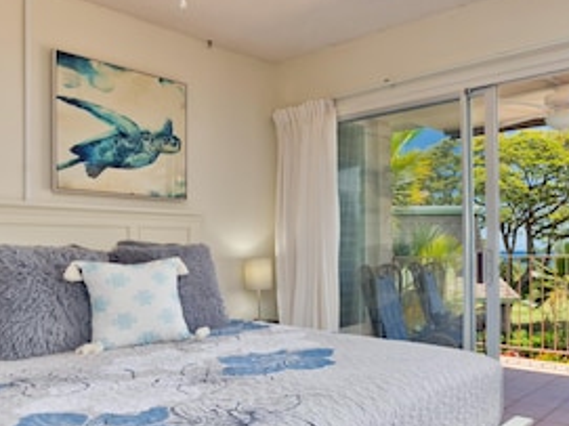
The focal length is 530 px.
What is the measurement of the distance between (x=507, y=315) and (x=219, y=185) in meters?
3.04

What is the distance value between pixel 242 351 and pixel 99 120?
6.41 ft

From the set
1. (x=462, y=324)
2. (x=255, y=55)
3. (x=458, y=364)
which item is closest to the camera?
(x=458, y=364)

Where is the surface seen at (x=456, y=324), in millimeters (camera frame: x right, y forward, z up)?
(1089, 3101, -699)

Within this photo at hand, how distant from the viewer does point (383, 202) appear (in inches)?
144

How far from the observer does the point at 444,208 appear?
3219 mm

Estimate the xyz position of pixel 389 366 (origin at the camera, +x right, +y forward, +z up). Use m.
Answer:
(0.35, 1.66, -0.50)

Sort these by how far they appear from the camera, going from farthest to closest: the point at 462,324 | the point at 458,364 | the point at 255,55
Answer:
the point at 255,55
the point at 462,324
the point at 458,364

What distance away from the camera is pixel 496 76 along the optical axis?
293 centimetres

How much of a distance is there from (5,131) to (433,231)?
2395mm

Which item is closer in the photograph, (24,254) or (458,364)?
(458,364)

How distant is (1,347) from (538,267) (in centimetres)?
477

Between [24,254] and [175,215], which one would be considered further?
[175,215]

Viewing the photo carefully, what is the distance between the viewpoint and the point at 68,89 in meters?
3.39

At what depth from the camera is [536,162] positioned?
21.0 ft

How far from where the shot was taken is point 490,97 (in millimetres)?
3023

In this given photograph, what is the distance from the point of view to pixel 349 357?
1.84m

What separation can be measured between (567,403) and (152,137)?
334 centimetres

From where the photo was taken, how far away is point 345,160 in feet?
12.8

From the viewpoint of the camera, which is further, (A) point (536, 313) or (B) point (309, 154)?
(A) point (536, 313)

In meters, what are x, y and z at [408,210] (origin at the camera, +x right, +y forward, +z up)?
(0.86, 3.47, 0.01)

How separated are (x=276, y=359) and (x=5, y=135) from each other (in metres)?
2.11

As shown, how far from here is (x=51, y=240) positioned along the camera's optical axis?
10.6 ft
